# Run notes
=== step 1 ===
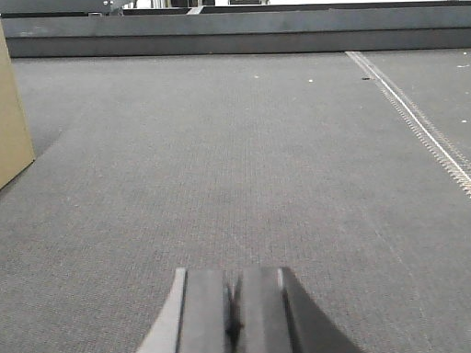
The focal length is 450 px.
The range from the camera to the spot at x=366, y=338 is 0.277 meters.
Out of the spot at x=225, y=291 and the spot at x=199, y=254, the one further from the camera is the spot at x=199, y=254.
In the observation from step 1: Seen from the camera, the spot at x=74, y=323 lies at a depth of 0.292 meters.
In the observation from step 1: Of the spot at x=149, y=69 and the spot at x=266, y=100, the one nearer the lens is the spot at x=266, y=100.
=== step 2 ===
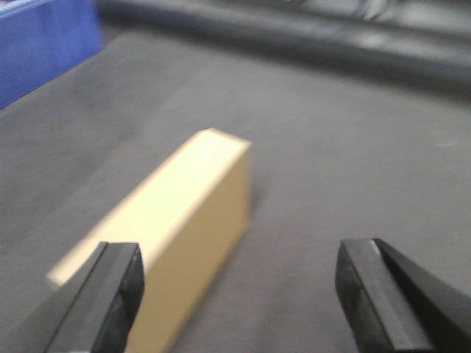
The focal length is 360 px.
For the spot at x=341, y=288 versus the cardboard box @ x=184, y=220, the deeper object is the cardboard box @ x=184, y=220.
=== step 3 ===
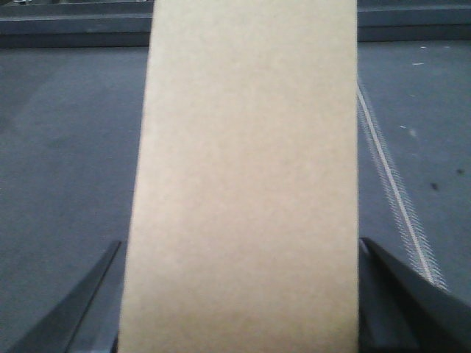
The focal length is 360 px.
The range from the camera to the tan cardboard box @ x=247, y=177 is 0.082 meters.
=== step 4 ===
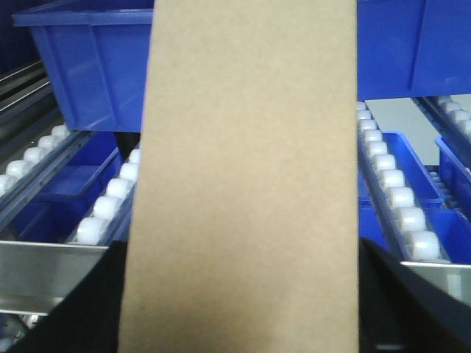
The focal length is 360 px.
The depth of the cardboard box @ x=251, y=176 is 0.084 meters.
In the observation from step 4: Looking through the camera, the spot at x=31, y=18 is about 0.472 meters away.
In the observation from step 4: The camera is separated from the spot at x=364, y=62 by 0.555 meters.
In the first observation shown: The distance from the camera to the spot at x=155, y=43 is 0.942 meters.
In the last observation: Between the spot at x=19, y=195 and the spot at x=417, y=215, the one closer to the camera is the spot at x=417, y=215.
